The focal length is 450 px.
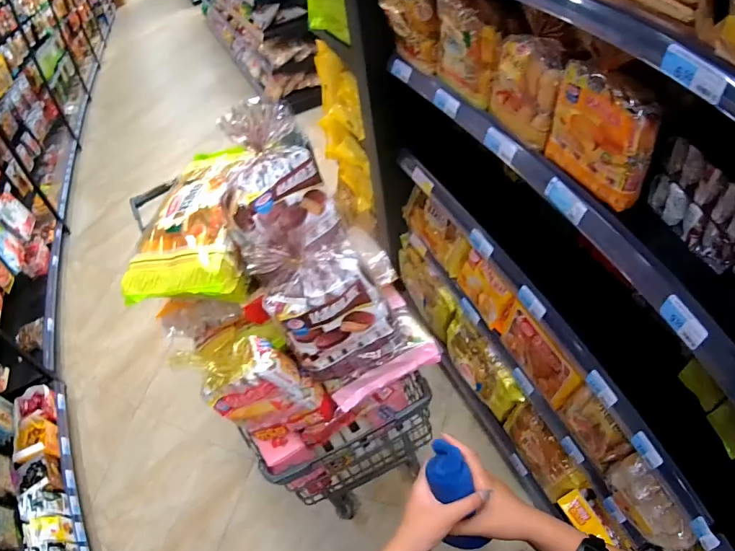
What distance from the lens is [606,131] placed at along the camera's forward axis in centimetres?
53.1

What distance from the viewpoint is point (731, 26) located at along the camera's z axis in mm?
275

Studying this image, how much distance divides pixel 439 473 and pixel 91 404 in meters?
1.873

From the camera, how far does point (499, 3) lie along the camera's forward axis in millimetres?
674

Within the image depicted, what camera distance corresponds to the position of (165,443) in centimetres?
158.1

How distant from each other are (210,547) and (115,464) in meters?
0.551

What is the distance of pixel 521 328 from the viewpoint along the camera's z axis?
103.9cm

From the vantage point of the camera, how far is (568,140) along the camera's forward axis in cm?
61.3

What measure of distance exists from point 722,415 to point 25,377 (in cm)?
256.9

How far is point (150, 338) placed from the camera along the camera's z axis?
1.915 meters

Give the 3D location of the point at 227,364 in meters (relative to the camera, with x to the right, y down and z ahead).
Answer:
(-0.210, 0.133, 0.636)

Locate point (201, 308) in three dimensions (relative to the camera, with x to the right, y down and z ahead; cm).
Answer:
(-31.5, 6.3, 80.1)

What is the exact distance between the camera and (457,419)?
150.0 centimetres

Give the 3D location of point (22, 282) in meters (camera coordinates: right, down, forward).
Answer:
(-1.974, 0.041, 1.979)

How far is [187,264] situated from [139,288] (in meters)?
0.093

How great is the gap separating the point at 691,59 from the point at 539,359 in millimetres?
806

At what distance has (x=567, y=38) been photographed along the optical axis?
55.1 centimetres
